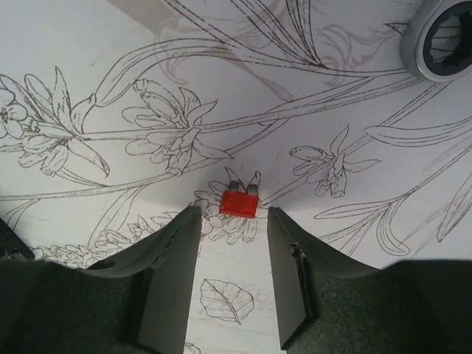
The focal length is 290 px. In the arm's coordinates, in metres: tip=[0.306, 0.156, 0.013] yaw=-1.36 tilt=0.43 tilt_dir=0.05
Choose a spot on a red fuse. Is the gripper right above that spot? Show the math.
Red fuse: at (237, 203)
Spot straight below the gripper: (227, 213)
Offset right in the picture: about 0.005 m
Offset up in the picture: about 0.006 m
Picture right, in the arm's axes = (cos(yaw), sin(yaw)) = (cos(-1.36), sin(-1.36)) = (0.209, -0.978)
Picture up, in the arm's axes = (-sin(yaw), cos(yaw)) = (0.978, 0.209)
Move = offset right * picture right + offset up * picture up = 0.005 * (0.209, -0.978) + 0.006 * (0.978, 0.209) = (0.007, -0.004) m
Goal = tip + move = (0.306, 0.156) + (0.007, -0.004) = (0.313, 0.152) m
Distance to move = sqrt(0.007^2 + (-0.004)^2) = 0.008 m
Lined up (within 0.02 m)? 0.008 < 0.02, so yes
